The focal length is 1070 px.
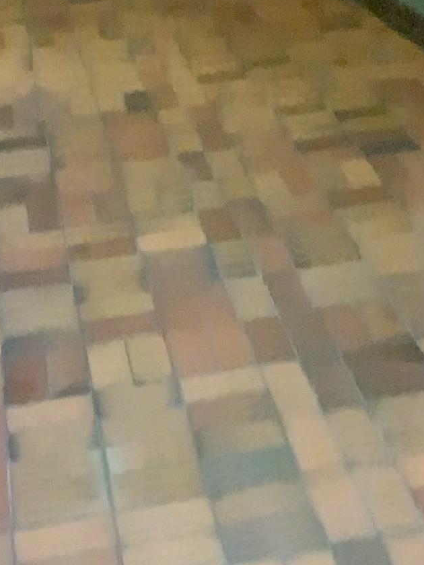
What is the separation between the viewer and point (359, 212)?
3.15 meters

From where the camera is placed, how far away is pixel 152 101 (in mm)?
3895

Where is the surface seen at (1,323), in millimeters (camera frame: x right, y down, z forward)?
(-536, 105, 2744)

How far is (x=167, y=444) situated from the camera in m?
2.33

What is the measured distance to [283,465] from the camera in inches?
88.9

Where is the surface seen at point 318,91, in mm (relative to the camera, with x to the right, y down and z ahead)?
(389, -694, 3904)

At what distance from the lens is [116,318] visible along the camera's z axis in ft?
9.00

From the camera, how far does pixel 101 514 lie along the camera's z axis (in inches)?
85.1

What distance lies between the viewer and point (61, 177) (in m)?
3.42

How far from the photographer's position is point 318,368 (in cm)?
253

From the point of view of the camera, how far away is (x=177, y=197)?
328 cm
